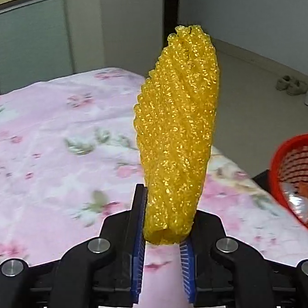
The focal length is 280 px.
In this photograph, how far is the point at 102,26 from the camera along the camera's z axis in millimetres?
932

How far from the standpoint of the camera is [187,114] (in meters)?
0.09

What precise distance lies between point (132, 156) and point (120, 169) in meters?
0.02

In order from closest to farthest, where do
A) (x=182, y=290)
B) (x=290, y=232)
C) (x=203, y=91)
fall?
(x=203, y=91)
(x=182, y=290)
(x=290, y=232)

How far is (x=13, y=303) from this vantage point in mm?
56

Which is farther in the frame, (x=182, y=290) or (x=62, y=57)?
(x=62, y=57)

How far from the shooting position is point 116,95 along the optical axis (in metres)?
0.43

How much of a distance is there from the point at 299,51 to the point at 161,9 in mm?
1245

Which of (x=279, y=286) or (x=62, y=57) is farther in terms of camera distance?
(x=62, y=57)

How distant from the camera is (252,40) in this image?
1.99m

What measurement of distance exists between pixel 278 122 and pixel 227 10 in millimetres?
1114

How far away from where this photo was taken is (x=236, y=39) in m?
2.09

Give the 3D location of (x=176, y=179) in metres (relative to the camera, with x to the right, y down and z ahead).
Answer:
(0.007, 0.008, 0.082)

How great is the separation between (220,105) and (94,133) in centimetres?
137.9

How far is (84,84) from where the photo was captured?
45.2 centimetres

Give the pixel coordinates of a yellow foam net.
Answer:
(179,133)

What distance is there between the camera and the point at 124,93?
1.417 feet

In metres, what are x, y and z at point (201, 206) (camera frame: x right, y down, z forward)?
(0.047, 0.053, 0.271)
